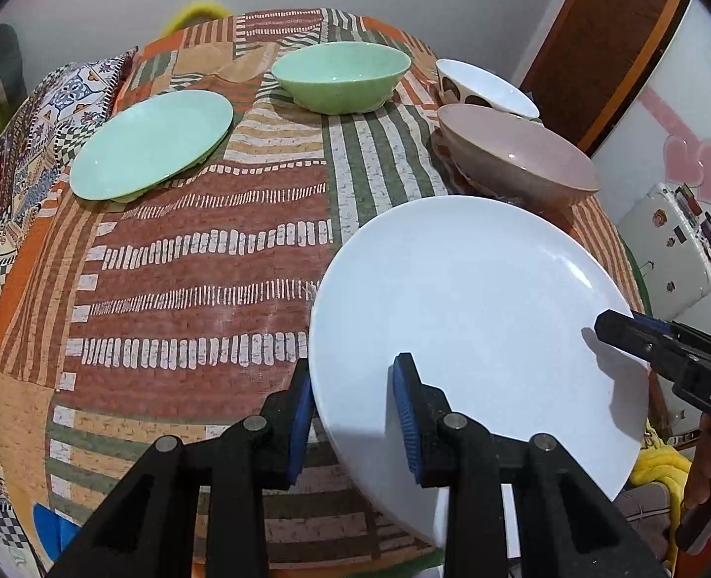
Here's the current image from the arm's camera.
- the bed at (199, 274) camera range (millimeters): 166
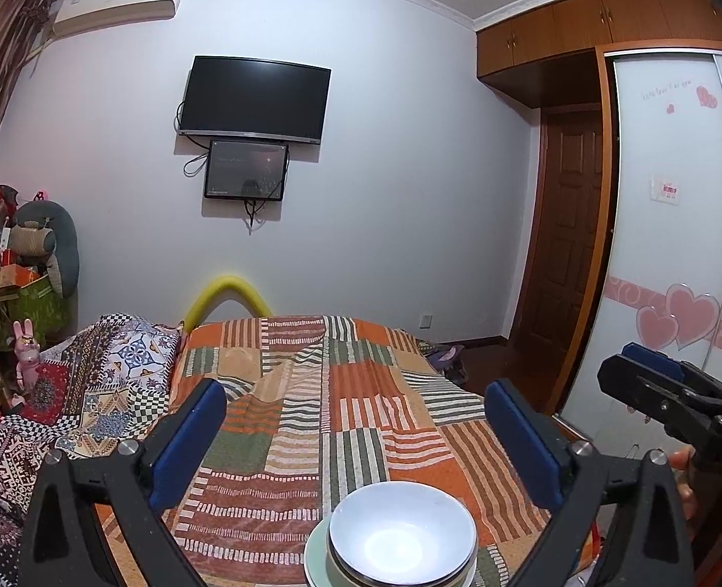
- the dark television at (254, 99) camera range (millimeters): 1245
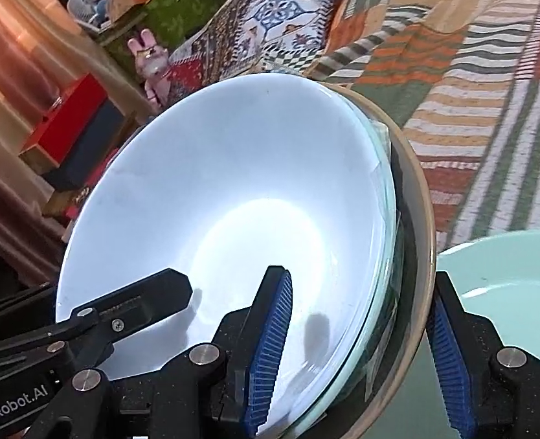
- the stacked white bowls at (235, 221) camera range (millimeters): 178
